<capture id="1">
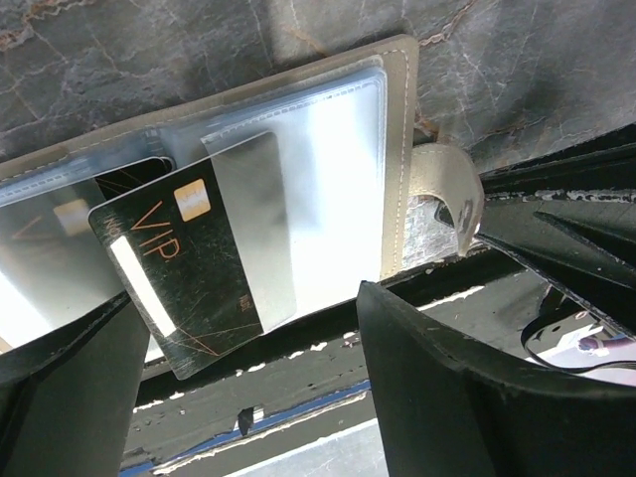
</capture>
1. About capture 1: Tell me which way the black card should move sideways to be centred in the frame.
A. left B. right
B.
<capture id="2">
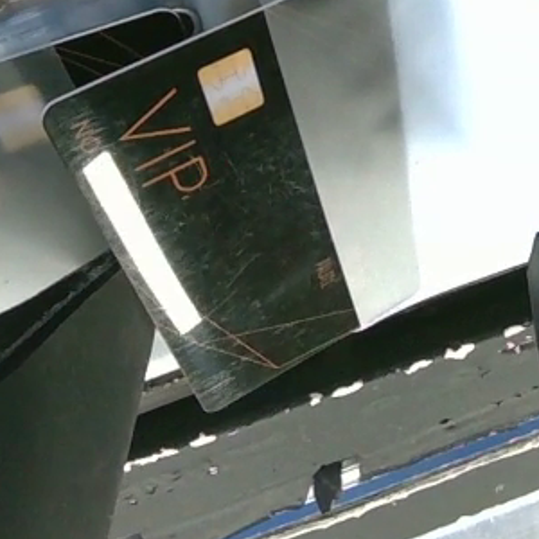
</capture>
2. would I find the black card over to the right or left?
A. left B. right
A.
